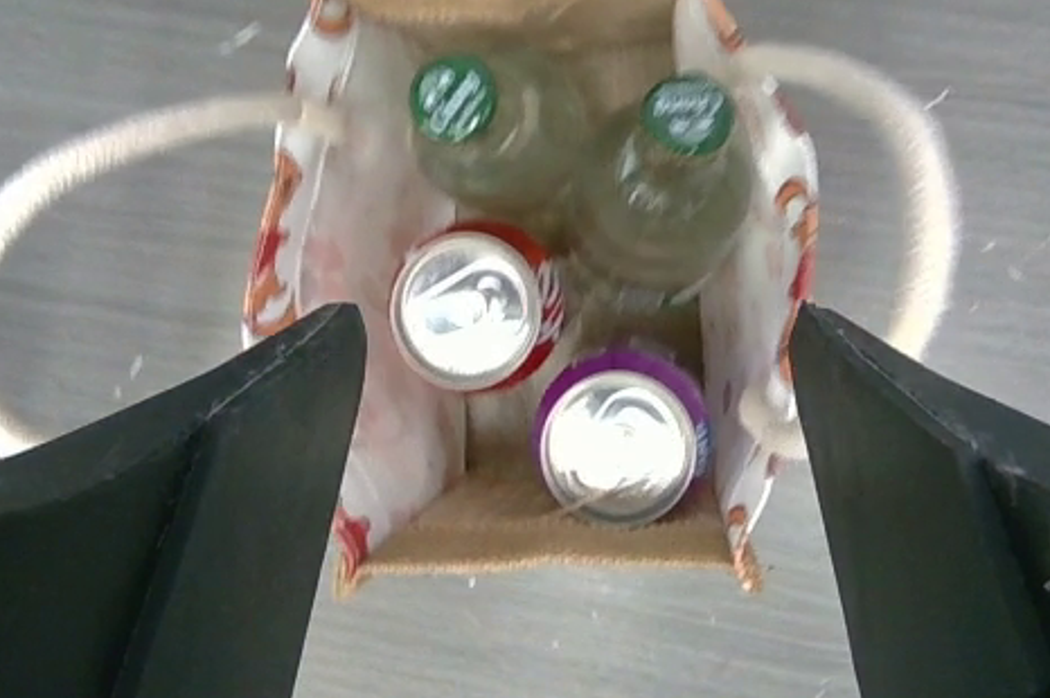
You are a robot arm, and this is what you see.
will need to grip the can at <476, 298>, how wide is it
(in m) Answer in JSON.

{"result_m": 0.063}

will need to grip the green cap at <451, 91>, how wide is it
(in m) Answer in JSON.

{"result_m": 0.025}

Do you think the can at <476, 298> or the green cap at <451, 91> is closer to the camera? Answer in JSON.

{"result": "green cap"}

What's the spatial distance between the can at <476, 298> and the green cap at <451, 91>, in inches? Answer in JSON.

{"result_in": 3.3}

